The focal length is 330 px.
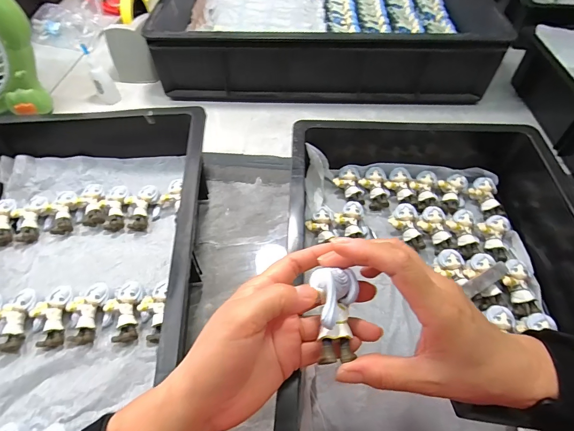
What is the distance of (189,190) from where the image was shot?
36.4 centimetres

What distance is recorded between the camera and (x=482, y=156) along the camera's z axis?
18.01 inches

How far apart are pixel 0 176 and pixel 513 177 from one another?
0.692 meters

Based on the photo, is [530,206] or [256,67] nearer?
[530,206]

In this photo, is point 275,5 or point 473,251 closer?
point 473,251

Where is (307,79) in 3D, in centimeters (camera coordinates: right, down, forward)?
(3.7, -24.1, 59.0)

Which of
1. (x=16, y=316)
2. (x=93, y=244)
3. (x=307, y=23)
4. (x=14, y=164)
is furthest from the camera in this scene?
(x=307, y=23)

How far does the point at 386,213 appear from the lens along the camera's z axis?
445 mm

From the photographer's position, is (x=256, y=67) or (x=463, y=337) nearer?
(x=463, y=337)

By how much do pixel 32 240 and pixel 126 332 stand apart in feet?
0.647

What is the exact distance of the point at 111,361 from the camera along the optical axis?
0.336 metres

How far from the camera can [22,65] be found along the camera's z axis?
525 millimetres

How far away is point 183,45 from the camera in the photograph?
1.737 feet

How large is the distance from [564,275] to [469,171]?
0.529ft

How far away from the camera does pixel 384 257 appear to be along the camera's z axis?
199 millimetres

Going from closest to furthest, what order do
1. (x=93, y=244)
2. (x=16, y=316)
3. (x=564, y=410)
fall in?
(x=564, y=410) < (x=16, y=316) < (x=93, y=244)

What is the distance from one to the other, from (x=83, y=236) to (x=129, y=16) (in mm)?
426

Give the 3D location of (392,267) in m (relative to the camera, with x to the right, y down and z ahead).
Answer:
(0.063, 0.031, 0.198)

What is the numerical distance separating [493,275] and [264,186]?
0.999 feet

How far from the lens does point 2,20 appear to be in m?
0.484

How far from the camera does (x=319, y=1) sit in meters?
0.756

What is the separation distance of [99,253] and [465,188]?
1.563 feet

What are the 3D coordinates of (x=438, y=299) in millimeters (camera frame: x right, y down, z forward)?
(90, 50, 198)
